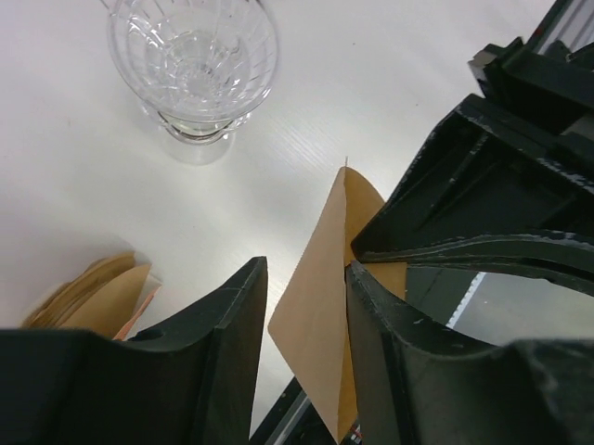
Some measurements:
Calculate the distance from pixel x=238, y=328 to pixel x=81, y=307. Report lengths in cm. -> 29.3
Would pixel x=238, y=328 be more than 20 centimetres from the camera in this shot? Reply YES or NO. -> NO
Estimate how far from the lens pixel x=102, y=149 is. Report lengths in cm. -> 39.5
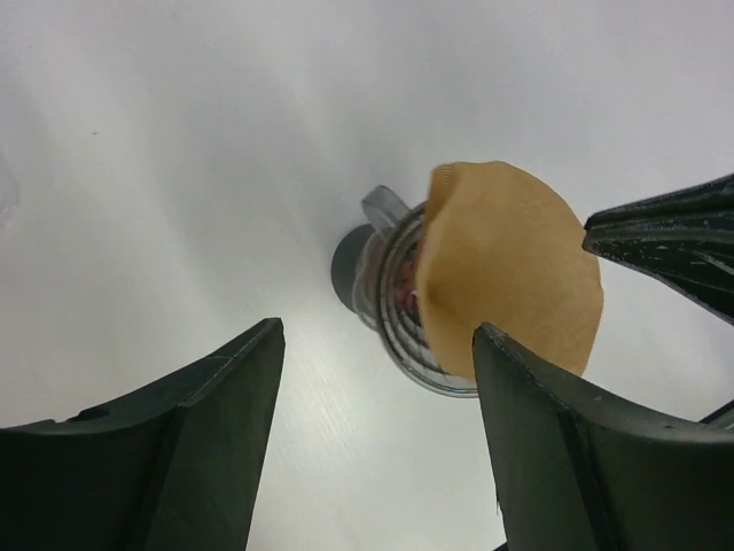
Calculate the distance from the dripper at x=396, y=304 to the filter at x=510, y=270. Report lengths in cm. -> 6.2
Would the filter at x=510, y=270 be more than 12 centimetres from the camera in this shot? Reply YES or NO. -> YES
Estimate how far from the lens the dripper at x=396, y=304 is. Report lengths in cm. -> 22.4
